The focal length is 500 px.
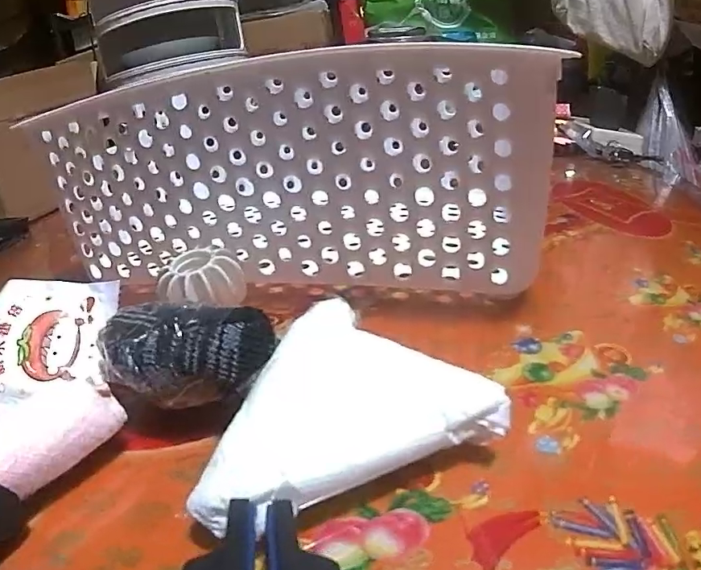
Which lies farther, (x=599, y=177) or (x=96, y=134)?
(x=599, y=177)

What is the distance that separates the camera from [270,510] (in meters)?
0.112

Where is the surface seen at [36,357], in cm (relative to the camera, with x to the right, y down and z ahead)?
(-12.4, 2.5, 16.7)

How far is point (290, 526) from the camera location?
104mm

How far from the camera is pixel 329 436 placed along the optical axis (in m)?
0.132

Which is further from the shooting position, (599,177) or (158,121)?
(599,177)

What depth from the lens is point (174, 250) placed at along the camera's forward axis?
257 mm

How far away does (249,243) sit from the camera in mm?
247

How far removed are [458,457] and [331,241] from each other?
12.2 centimetres

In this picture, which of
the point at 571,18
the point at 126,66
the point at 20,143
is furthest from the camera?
the point at 571,18

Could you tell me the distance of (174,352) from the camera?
157mm

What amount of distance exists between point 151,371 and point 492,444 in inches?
4.74

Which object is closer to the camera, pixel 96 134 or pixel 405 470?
pixel 405 470

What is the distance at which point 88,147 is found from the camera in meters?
0.231

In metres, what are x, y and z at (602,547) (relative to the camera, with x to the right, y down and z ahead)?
(0.078, 0.070, 0.117)

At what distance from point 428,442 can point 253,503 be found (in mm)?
54

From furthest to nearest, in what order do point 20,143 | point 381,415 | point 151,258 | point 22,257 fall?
point 20,143
point 22,257
point 151,258
point 381,415

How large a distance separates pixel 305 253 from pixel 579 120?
711 millimetres

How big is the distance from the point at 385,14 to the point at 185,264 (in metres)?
1.149

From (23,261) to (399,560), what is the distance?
0.441 metres

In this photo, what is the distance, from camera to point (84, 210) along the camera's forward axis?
0.255m

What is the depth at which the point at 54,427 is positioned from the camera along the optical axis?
0.446ft

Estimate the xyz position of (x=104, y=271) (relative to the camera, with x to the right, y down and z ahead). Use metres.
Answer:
(-0.149, -0.013, 0.278)
